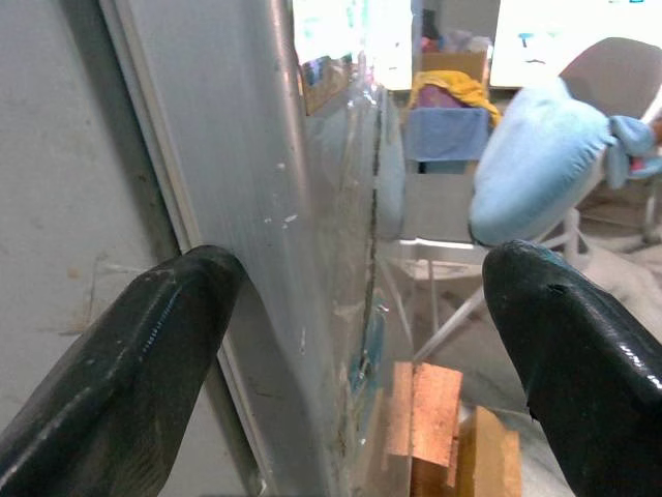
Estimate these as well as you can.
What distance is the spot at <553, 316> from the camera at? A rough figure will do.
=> 72 millimeters
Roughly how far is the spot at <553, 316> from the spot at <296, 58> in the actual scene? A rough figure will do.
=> 66 millimeters
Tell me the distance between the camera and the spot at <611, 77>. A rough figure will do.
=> 792 millimeters
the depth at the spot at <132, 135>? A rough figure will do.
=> 86 millimeters
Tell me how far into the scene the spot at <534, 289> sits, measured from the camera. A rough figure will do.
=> 79 millimeters
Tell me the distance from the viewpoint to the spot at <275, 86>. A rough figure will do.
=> 77 millimeters
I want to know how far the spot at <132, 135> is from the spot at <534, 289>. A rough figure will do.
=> 86 millimeters
